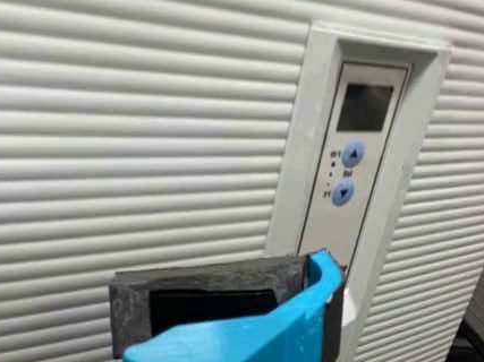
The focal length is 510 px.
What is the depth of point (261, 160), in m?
0.195
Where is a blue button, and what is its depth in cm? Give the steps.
Location: (342, 191)
Edge pixels: (332, 202), (353, 182)
Apparent span = sqrt((353 - 332)**2 + (202 - 182)**2) = 29 px
Real span ~ 1.3 cm
Depth = focal length * real span / apparent span = 510 * 1.3 / 29 = 22.9 cm
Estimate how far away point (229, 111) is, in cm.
17.9
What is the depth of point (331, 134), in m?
0.209
